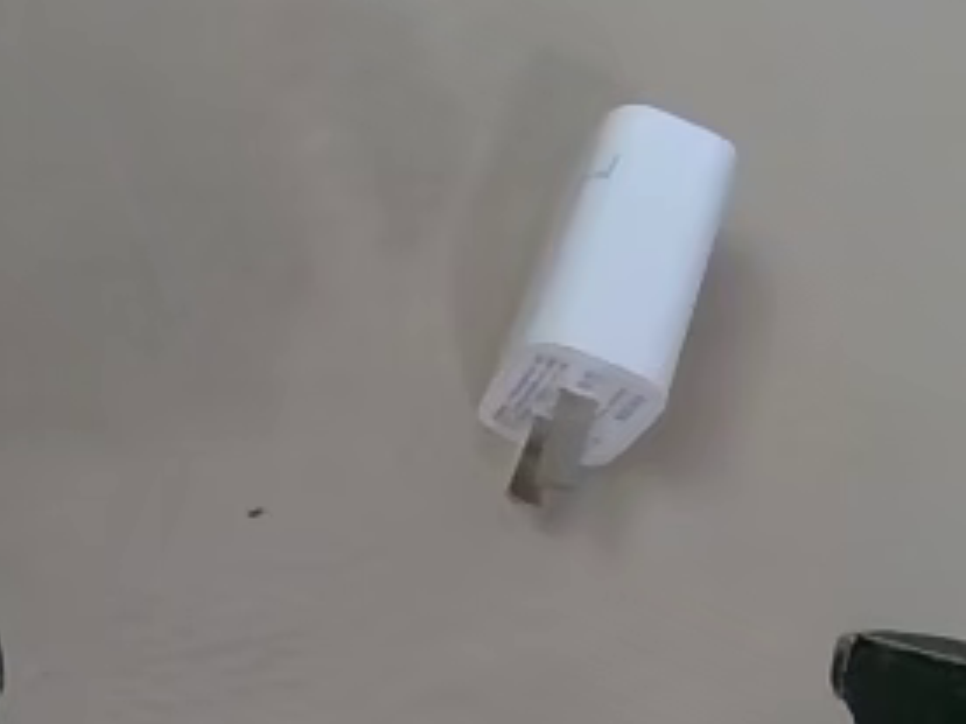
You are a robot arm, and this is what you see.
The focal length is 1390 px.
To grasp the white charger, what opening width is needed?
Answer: 0.026 m
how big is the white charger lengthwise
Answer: 0.069 m
